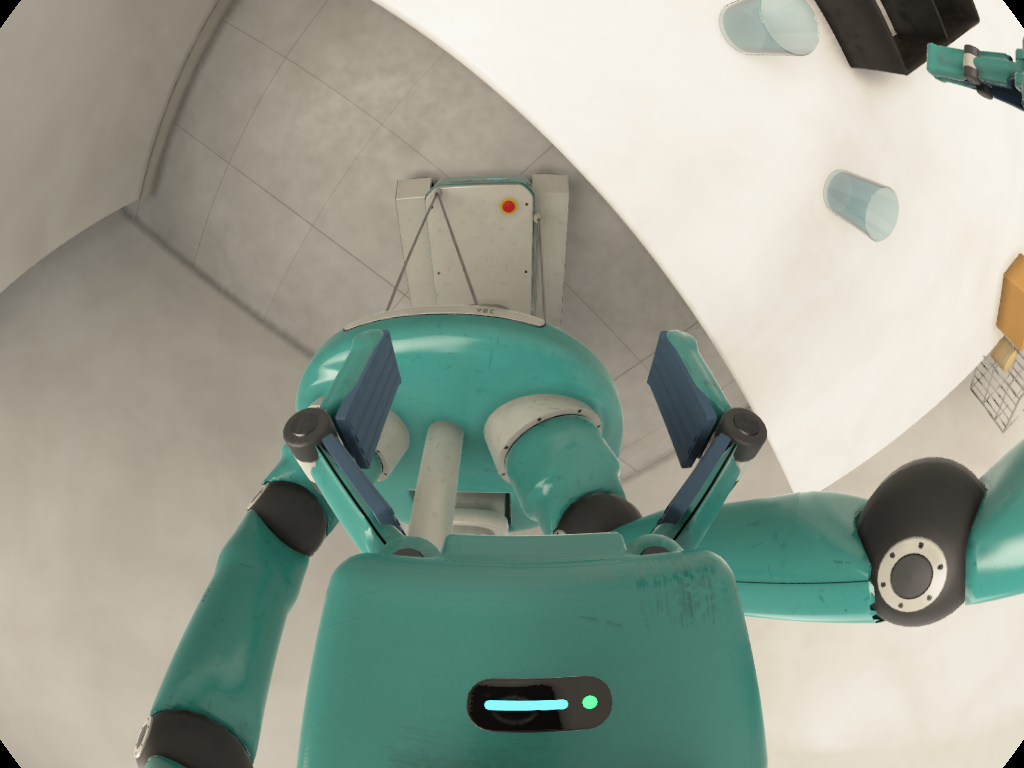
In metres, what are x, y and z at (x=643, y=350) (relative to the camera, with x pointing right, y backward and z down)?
(0.552, -1.510, -0.141)

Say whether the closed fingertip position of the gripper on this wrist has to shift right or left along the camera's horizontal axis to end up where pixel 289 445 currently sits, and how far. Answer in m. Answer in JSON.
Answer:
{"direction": "left", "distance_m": 0.064}

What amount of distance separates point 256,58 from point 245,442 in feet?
4.441

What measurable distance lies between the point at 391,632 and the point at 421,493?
402 millimetres

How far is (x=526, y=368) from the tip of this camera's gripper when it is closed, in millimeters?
318

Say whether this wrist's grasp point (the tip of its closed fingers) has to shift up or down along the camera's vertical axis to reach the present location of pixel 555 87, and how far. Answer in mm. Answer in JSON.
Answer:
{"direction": "up", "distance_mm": 297}

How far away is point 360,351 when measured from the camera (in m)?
0.117

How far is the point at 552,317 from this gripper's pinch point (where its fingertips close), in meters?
1.129

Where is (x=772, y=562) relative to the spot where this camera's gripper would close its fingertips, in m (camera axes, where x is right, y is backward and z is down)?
(0.147, -0.029, 0.115)

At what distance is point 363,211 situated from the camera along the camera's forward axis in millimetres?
1127

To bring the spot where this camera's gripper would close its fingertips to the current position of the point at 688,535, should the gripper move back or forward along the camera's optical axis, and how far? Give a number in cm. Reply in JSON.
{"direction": "back", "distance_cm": 6.1}

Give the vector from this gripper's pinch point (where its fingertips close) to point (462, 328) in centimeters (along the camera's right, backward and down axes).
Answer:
(-6.3, -30.0, -5.4)

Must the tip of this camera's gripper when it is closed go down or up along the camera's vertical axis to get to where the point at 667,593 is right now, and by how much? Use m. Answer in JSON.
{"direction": "down", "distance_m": 0.043}

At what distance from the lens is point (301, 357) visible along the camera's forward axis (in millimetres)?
1483

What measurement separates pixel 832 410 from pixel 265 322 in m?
2.002

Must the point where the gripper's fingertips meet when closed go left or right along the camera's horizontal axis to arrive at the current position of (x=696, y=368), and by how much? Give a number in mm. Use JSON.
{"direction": "right", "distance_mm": 53}

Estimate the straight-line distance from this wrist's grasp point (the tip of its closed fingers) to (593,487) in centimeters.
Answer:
32.4

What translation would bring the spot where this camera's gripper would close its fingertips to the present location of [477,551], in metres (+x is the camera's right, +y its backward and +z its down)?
(-0.011, 0.076, 0.039)

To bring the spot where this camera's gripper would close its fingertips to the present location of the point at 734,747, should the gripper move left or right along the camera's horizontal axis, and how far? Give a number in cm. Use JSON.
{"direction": "right", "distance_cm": 2.6}

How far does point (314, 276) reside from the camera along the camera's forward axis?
50.47 inches
